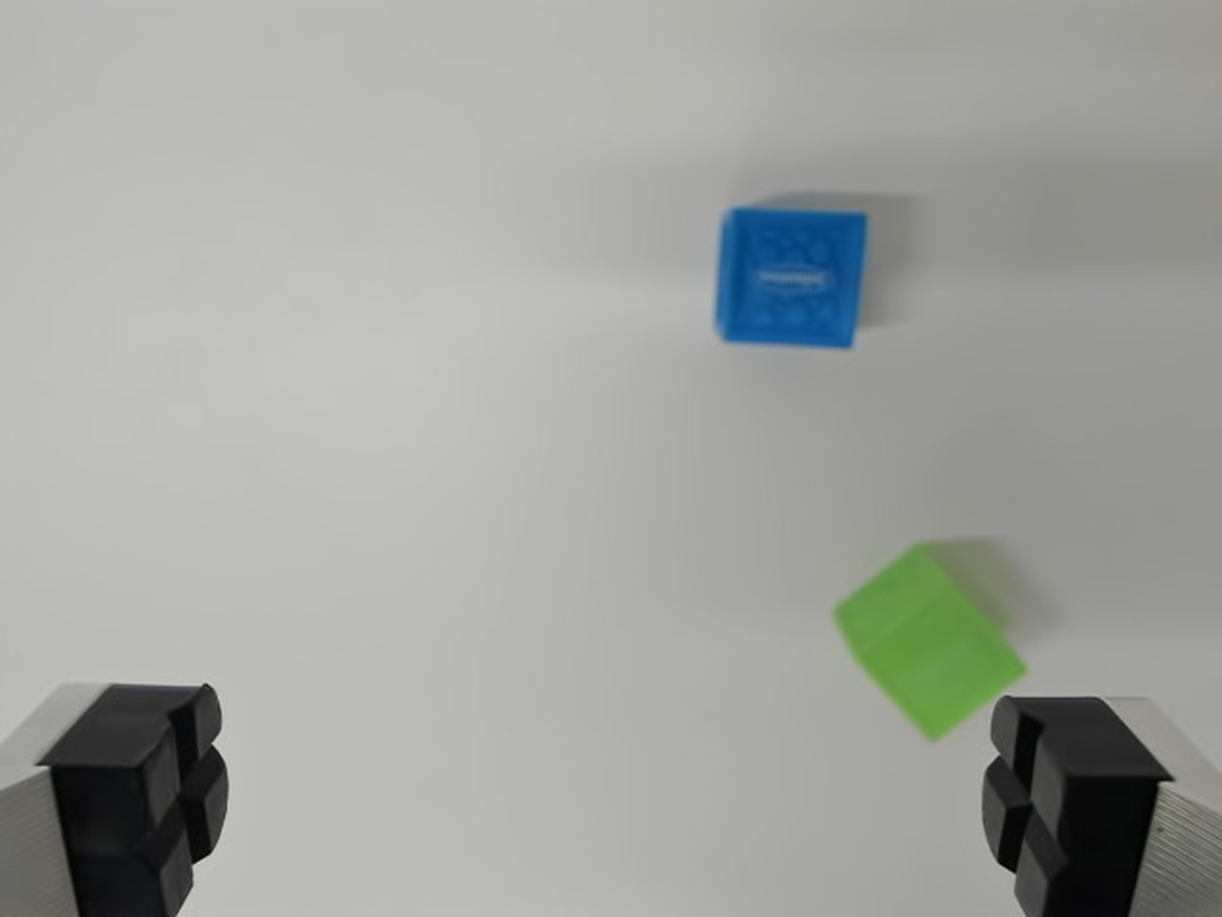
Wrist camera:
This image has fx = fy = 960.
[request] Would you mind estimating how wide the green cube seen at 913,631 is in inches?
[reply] 2.8 in.
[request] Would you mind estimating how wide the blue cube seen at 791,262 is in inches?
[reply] 2.2 in.
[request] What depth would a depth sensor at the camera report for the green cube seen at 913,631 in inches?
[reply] 16.6 in.
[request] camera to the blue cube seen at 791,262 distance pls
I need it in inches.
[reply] 15.4 in.
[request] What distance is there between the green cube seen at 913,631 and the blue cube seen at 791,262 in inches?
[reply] 6.6 in.
